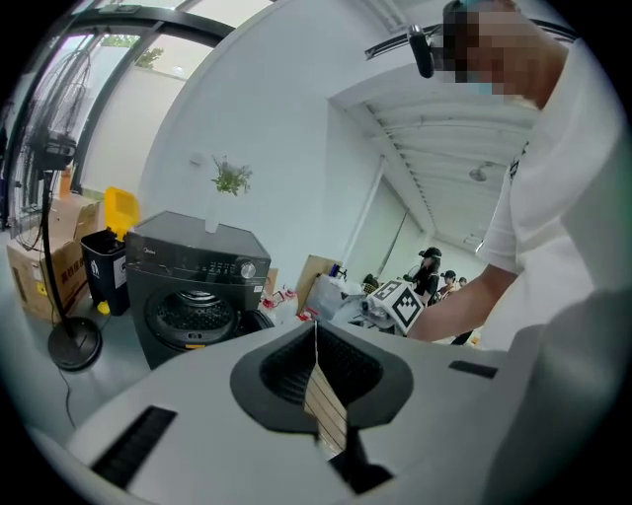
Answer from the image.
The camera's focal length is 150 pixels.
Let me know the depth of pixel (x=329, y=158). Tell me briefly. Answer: 1.46 m, roughly.
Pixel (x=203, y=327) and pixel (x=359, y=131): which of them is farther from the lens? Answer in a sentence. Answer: Pixel (x=359, y=131) is farther.
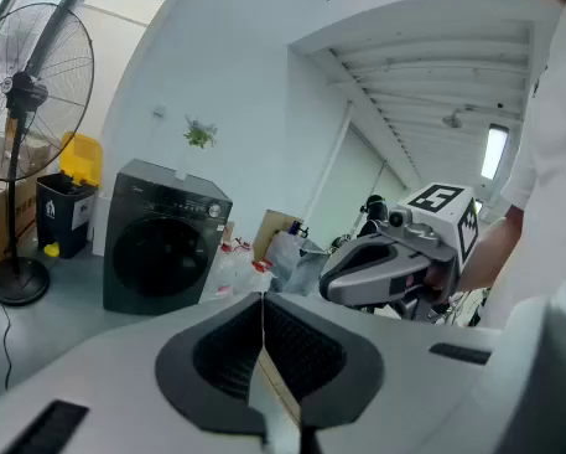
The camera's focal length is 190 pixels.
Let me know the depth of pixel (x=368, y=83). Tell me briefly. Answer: 1.93 m, roughly.
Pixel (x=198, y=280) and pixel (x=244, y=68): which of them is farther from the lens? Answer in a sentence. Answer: Pixel (x=244, y=68) is farther.
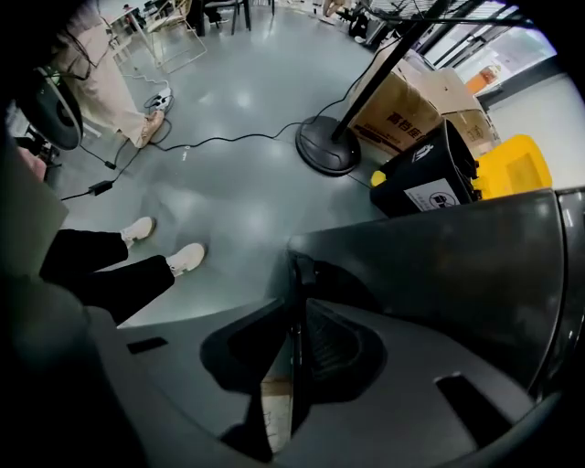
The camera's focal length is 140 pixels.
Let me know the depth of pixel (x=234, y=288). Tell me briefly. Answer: 0.64 m, roughly.
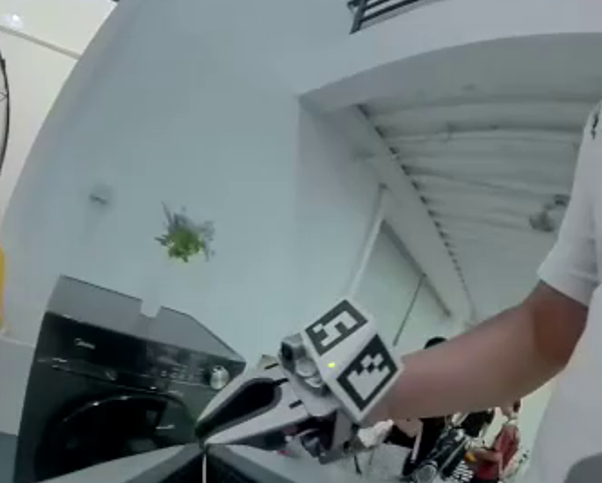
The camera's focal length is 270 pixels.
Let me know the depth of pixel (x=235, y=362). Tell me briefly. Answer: 0.73 m, roughly.
